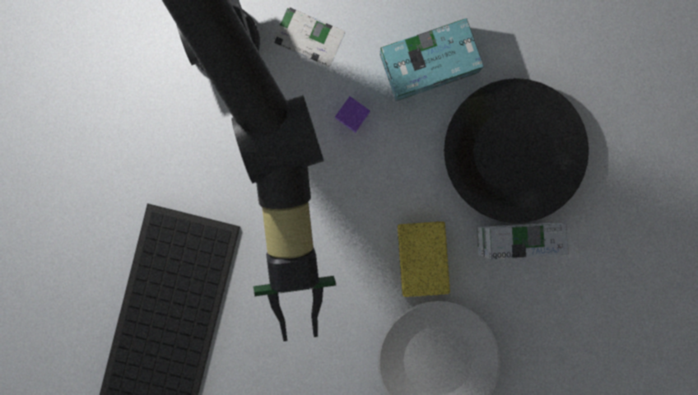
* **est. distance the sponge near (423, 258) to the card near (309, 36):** 1.1 ft.
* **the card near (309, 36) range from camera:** 5.5 ft.
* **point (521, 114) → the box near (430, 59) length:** 0.5 ft.
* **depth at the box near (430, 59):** 5.2 ft.
